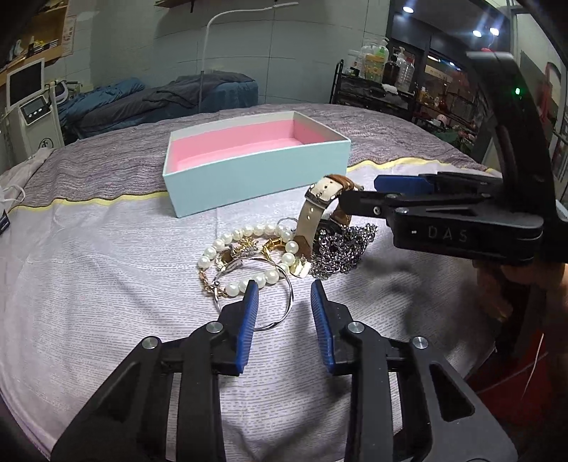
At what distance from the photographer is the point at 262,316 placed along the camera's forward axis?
12.8cm

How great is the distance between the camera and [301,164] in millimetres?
216

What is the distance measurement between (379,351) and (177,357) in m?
0.072

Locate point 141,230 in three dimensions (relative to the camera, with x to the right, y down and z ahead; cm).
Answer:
(-13.2, 0.1, 17.3)

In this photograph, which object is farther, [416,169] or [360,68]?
[360,68]

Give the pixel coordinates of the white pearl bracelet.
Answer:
[272,276]

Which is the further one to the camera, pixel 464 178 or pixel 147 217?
pixel 147 217

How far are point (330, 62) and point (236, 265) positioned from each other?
4.862 ft

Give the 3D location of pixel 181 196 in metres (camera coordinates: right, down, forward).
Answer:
(-0.094, -0.030, 0.185)

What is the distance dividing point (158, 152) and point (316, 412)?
0.400 meters

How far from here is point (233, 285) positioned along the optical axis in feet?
0.460

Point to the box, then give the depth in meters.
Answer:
(256,156), 0.191 meters

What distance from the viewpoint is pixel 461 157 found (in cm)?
39.8

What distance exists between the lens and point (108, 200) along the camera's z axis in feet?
0.706

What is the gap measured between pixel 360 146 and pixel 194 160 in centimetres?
26.1

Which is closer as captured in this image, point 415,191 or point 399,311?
point 399,311

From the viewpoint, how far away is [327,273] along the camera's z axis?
0.500ft

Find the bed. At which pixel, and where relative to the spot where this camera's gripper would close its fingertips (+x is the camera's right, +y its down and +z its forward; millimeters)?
(106, 248), offset (-158, -17, 17)

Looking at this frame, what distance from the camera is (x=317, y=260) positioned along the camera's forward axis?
6.15 inches

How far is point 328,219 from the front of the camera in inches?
7.27
